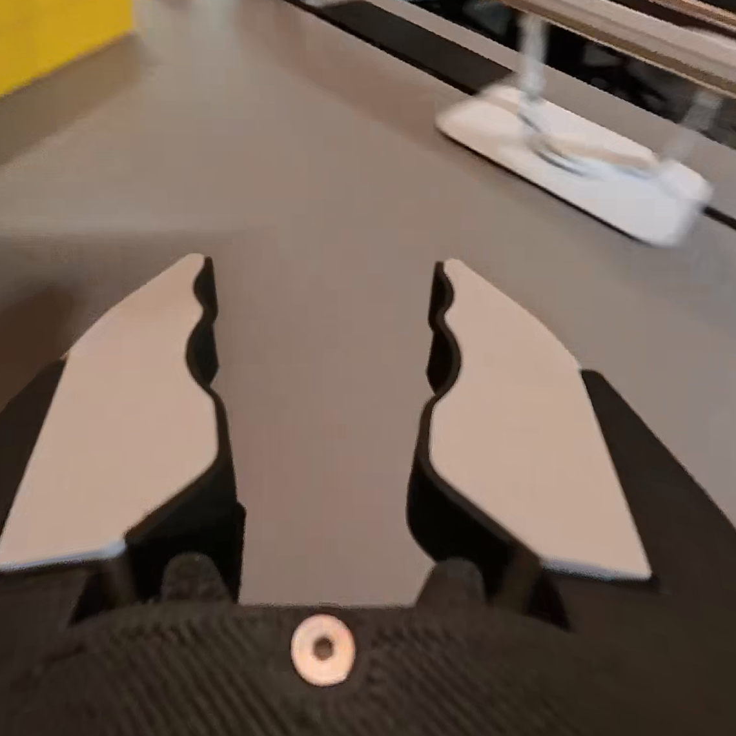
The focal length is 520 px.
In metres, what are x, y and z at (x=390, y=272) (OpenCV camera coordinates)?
(0.014, -0.067, 0.338)

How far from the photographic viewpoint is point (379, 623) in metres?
0.058

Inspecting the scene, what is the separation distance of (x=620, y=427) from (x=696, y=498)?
0.013 metres

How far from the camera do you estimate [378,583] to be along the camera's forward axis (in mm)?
227

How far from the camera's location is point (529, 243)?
1.276ft

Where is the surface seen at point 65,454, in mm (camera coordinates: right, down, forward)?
(-44, 11, 74)

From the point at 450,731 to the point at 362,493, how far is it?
0.647 ft

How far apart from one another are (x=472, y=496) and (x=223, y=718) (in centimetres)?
3.9

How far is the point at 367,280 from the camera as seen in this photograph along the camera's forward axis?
328 millimetres

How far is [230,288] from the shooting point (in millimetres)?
298

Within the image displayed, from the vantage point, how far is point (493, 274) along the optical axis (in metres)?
0.359

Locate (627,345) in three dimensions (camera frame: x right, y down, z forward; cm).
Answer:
(16.2, -2.0, 34.5)

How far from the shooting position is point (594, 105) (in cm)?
57.1

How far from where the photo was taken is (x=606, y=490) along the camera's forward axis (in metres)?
0.078

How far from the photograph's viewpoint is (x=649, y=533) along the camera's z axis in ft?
0.241
